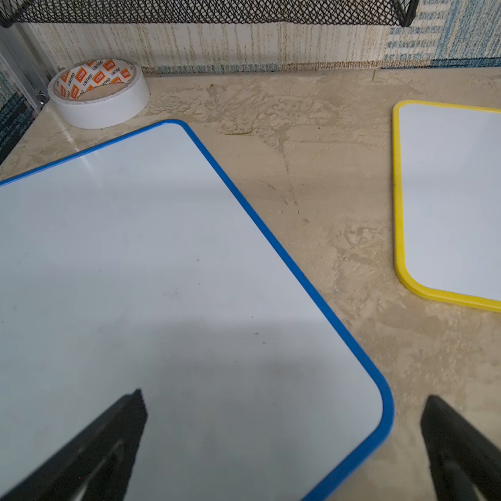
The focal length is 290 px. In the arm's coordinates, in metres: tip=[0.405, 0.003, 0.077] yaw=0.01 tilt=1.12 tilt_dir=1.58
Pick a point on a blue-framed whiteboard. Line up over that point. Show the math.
Blue-framed whiteboard: pixel (107, 276)
Spot straight below the gripper: (283, 434)
Offset right in the picture ≈ -0.115 m
Offset up in the picture ≈ 0.084 m
Picture right, in the arm's axes = (cos(yaw), sin(yaw)) = (cos(0.01), sin(0.01)) = (1.000, 0.010)
Picture up, in the arm's axes = (-sin(yaw), cos(yaw)) = (-0.010, 1.000)
Move = offset right × picture right + offset up × picture up = -0.115 × (1.000, 0.010) + 0.084 × (-0.010, 1.000) = (-0.116, 0.083) m
Goal = tip + move = (0.405, 0.003) + (-0.116, 0.083) = (0.289, 0.086) m
Distance to move = √((-0.116)² + 0.083²) = 0.143 m
Lined up to begin with (within 0.02 m)? 0.143 ≥ 0.02, so no
